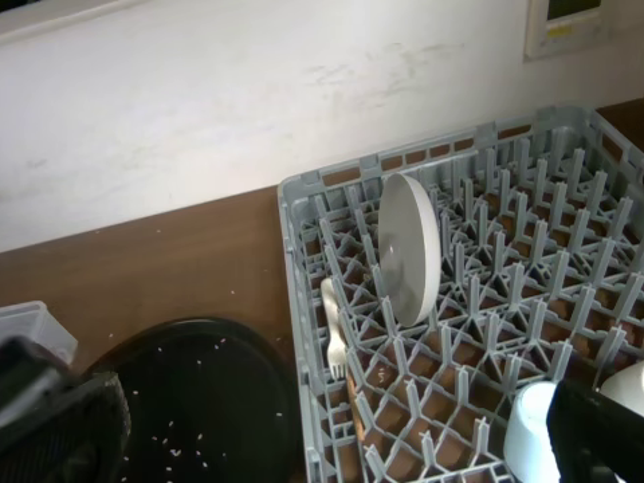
Say the depth of the point at (244,306). I need it in inches. Answer: 26.6 inches.
Depth check: which is nearer the camera, the point at (228,252) or the point at (102,424)? Answer: The point at (102,424).
The point at (75,122) is how far from the camera in inches? Answer: 29.2 inches.
